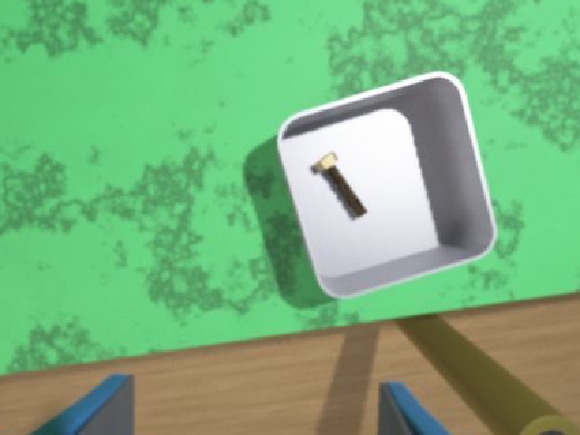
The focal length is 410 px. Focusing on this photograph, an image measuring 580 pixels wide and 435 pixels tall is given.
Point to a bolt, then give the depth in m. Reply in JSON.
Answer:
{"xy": [341, 183], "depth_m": 0.488}

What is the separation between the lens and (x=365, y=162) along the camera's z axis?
507mm

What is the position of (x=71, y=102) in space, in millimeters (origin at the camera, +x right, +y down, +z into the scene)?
(-256, -134, 486)

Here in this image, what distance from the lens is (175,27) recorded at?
485mm

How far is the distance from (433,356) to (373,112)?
0.533 metres

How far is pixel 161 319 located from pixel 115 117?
0.824 feet

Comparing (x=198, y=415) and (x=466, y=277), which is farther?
(x=198, y=415)

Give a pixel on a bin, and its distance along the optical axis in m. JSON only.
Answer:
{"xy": [393, 180], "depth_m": 0.511}

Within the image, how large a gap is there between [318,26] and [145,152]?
0.253 metres

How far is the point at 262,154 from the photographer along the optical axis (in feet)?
1.650

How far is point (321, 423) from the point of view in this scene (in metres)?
1.454

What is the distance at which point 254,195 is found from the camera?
0.507 m

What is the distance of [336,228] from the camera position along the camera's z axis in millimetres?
512

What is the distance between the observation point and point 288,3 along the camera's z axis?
1.606 feet

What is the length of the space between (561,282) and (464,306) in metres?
0.129

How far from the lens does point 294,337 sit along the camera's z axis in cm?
142.2

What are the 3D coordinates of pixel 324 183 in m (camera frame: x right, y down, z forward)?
(0.041, -0.041, 0.507)

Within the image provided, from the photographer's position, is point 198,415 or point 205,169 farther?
point 198,415
